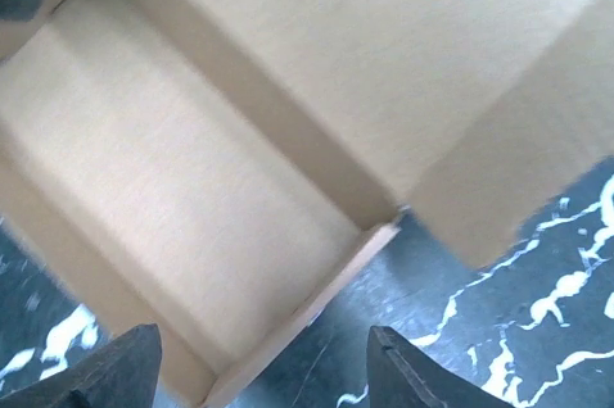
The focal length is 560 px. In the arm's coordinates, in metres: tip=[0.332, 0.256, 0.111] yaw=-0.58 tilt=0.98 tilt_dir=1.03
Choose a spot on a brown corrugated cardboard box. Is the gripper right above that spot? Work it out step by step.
Brown corrugated cardboard box: pixel (198, 130)
Spot straight below the gripper: (276, 334)
Offset right in the image ≈ -0.036 m
Offset up in the image ≈ 0.090 m
Image right, in the arm's axes = (cos(yaw), sin(yaw)) = (cos(-0.58), sin(-0.58)) = (0.836, -0.548)
Image up, in the arm's axes = (-sin(yaw), cos(yaw)) = (0.548, 0.836)
Move = offset right · image right + offset up · image up = -0.036 · (0.836, -0.548) + 0.090 · (0.548, 0.836) = (0.019, 0.095) m
Target = tip + move = (0.332, 0.256) + (0.019, 0.095) = (0.351, 0.351) m
Distance to move = √(0.019² + 0.095²) = 0.097 m
Lined up (within 0.02 m)? 0.097 ≥ 0.02, so no
